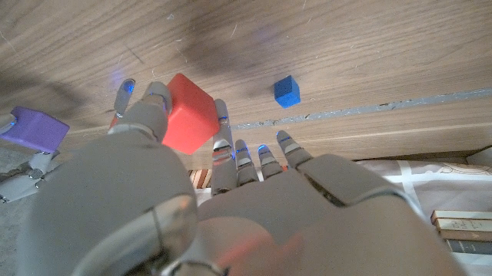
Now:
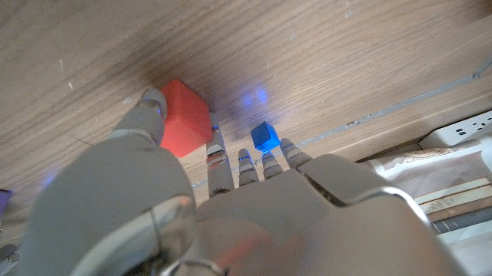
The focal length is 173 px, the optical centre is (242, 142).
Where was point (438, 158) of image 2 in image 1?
[482, 177]
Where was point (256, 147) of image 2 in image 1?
[277, 100]
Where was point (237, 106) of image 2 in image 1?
[266, 50]
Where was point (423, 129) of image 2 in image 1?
[476, 140]
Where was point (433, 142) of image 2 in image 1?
[485, 159]
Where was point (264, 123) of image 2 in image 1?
[289, 77]
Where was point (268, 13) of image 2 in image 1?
out of view
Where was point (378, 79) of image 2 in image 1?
[429, 53]
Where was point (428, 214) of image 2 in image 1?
[445, 229]
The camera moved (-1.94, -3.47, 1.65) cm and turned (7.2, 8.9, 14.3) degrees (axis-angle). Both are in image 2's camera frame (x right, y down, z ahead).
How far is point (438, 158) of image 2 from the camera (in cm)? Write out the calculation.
In image 1: (482, 177)
Lens distortion: small
With the camera's turn undone = (482, 177) rotated by (-7.2, -8.9, -14.3) degrees = (422, 143)
Disparity in x = 422 - 438 = -16 px
Pixels from centre = 422 - 242 = 180 px
Depth = (focal length * move right - pixels from centre * move ahead) / disparity = (173 * (-1.94) - 180 * 1.65) / (-16) = (-335.62 - 297) / (-16) = -632.62 / (-16) = 39.5 cm
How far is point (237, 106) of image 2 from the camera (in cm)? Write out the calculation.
In image 1: (266, 50)
Lens distortion: small, but non-square pixels can throw off triangulation
Estimated depth ≈ 18.3 cm
